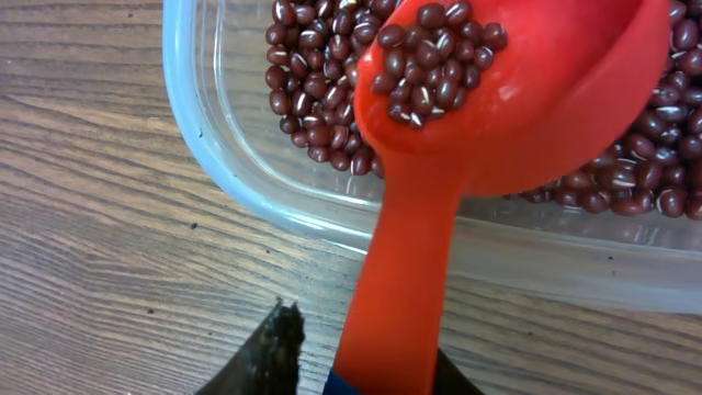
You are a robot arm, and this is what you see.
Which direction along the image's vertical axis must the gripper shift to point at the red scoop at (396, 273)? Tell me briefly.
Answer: Up, in the camera frame.
